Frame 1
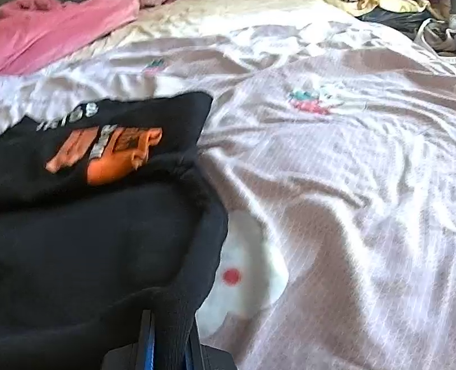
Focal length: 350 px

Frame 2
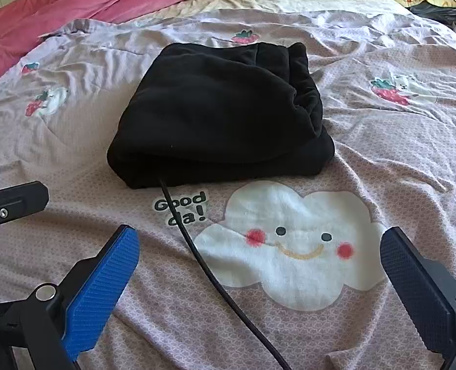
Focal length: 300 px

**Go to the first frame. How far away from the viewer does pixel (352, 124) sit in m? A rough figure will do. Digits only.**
0.34

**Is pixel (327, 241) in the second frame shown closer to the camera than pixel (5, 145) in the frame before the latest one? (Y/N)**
Y

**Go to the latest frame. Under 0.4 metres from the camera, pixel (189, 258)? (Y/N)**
Y

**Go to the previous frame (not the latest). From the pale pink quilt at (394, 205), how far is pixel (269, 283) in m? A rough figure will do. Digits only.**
0.12

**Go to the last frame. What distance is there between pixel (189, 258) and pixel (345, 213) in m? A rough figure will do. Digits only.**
0.12

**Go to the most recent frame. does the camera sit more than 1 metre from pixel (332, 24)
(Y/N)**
N

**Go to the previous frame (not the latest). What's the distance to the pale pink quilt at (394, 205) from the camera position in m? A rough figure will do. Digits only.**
0.25

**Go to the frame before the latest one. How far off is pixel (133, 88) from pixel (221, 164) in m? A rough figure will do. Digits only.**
0.30

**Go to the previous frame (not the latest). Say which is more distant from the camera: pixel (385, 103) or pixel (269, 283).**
pixel (385, 103)

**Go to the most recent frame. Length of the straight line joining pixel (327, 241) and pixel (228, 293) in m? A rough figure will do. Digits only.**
0.08

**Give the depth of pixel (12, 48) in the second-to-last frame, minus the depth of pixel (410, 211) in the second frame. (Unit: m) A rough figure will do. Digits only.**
0.66

